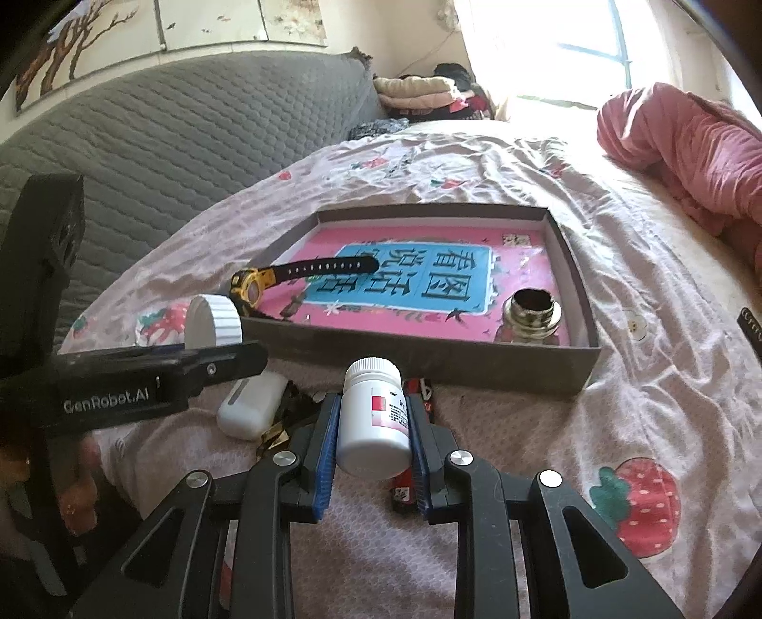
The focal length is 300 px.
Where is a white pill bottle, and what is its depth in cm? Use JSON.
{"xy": [374, 437], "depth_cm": 8.9}
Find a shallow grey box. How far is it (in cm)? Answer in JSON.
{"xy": [554, 370], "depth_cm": 13.7}
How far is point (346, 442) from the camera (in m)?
0.090
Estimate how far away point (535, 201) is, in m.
0.346
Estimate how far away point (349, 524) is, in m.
0.123
